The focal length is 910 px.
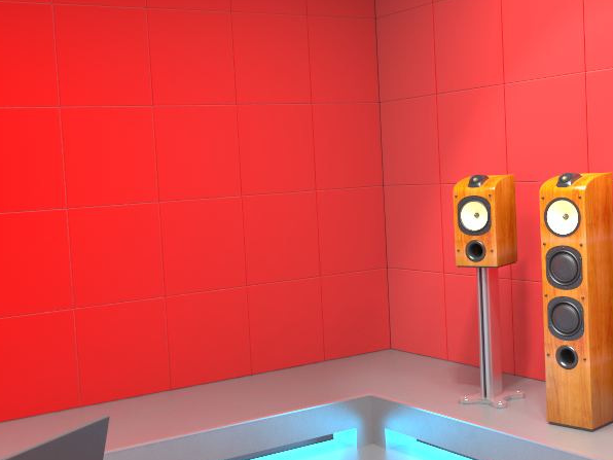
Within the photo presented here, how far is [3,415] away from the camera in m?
4.29

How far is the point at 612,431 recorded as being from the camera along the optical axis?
377 cm

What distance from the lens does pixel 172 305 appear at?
4.79 metres

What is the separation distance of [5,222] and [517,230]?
255cm

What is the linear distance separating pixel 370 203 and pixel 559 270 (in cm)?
186

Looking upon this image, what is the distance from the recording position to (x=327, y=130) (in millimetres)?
5326

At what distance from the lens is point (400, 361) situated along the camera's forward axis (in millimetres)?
5255

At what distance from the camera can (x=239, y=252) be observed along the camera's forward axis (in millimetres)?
5008

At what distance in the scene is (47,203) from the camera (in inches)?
173

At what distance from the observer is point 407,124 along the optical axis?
5.34 m

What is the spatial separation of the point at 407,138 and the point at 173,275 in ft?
5.27

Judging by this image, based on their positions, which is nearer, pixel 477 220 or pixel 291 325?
pixel 477 220

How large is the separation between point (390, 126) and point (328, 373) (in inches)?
59.7

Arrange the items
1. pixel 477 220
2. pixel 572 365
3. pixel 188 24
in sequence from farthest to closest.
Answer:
pixel 188 24
pixel 477 220
pixel 572 365

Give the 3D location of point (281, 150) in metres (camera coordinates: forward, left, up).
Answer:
(5.15, 0.14, 0.45)

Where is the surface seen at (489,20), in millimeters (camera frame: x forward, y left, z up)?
(4760, -934, 1077)

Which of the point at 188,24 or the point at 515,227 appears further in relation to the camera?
the point at 188,24

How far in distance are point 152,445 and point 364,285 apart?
6.59ft

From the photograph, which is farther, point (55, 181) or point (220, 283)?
point (220, 283)

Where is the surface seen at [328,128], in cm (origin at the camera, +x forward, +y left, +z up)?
(533, -13, 59)

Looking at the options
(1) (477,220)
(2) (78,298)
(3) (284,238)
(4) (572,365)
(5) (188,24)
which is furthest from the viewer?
(3) (284,238)

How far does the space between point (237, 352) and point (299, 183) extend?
1022mm

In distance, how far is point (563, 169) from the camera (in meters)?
4.45
